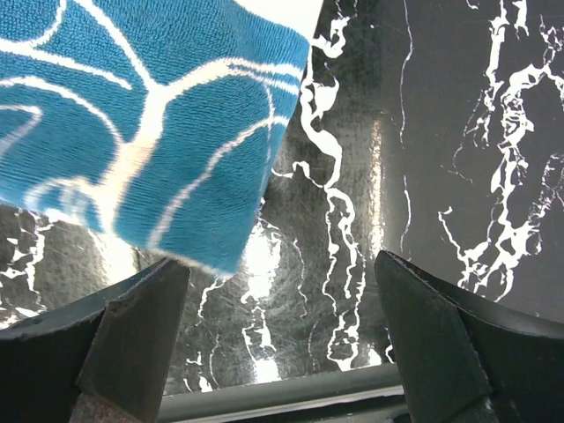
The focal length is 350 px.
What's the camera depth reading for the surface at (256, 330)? Looking through the camera, the surface at (256, 330) is about 24.3 cm away.
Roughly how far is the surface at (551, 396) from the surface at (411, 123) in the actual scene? The actual distance between the surface at (551, 396) and the surface at (411, 123) is close to 19.0 cm.
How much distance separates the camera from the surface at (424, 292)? The surface at (424, 292) has a depth from the camera of 9.9 cm.
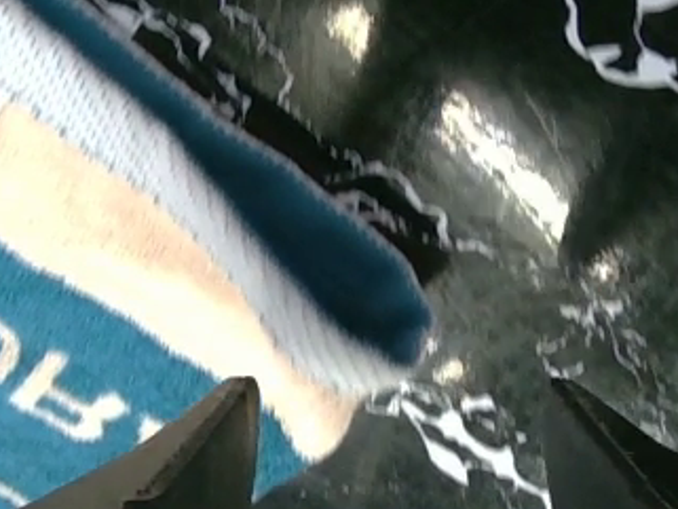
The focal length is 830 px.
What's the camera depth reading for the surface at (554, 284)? Looking through the camera, the surface at (554, 284) is about 15.7 cm away.
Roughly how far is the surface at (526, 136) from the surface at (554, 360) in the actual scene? The actual distance between the surface at (526, 136) and the surface at (554, 360) is close to 5.3 cm.
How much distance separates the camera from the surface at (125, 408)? The surface at (125, 408) has a depth from the camera of 19.9 cm.
